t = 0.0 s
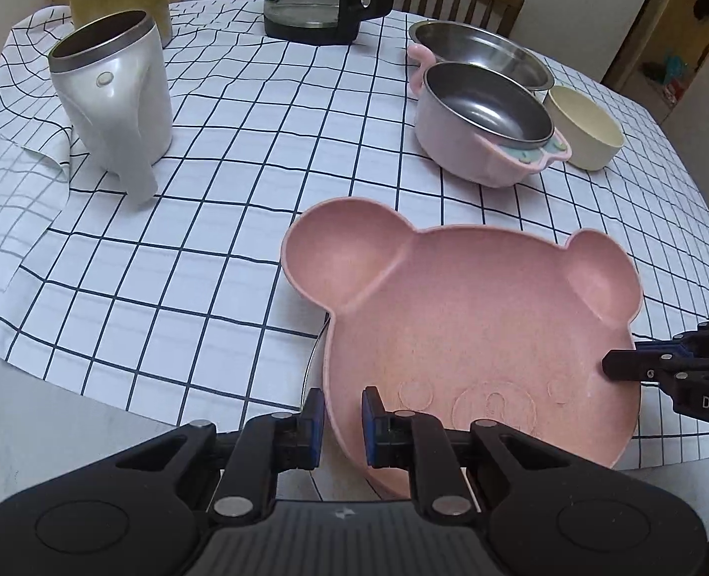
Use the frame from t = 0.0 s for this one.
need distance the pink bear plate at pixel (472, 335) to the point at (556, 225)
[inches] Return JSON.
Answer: {"value_in": 7.5}
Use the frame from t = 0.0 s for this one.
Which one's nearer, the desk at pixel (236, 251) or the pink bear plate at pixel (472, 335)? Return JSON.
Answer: {"value": "pink bear plate"}
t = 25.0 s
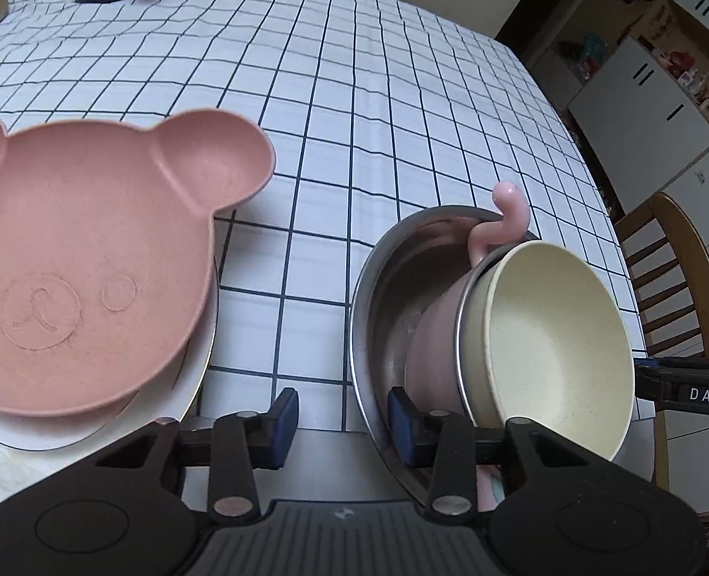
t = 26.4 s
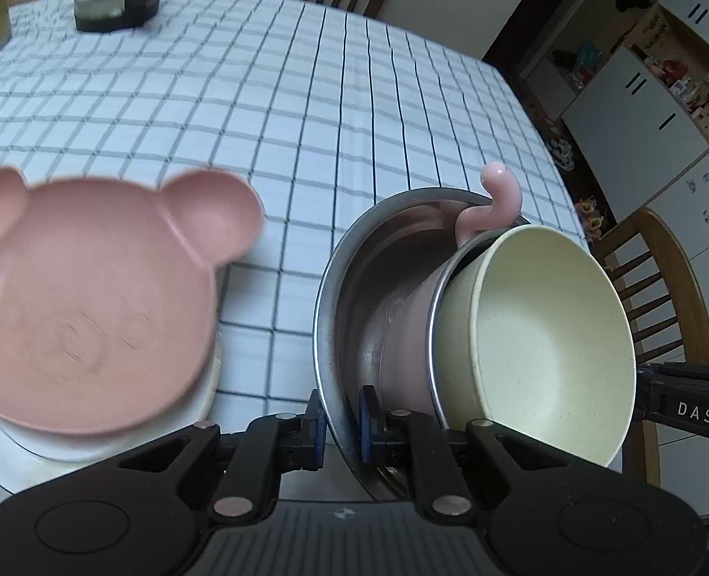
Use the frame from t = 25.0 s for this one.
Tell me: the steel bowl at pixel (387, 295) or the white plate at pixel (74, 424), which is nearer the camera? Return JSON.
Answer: {"value": "white plate"}
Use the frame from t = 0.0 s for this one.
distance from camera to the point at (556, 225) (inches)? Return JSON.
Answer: {"value_in": 12.4}
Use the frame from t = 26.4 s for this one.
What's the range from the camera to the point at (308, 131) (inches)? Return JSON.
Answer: {"value_in": 14.0}
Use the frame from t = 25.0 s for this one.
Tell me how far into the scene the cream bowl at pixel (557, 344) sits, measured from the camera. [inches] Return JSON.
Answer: {"value_in": 7.2}
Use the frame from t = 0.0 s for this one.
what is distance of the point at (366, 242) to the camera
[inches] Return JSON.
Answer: {"value_in": 8.0}
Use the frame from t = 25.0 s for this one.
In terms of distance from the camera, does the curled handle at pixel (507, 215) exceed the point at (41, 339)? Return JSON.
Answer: {"value": true}
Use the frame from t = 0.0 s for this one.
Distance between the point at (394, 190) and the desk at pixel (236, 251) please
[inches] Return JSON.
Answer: {"value_in": 5.4}
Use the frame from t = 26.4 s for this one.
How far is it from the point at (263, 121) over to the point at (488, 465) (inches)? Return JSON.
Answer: {"value_in": 14.2}
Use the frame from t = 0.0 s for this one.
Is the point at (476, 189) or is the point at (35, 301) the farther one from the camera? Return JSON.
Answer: {"value": "point at (476, 189)"}
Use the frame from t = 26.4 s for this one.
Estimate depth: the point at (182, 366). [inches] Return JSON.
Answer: {"value_in": 7.2}
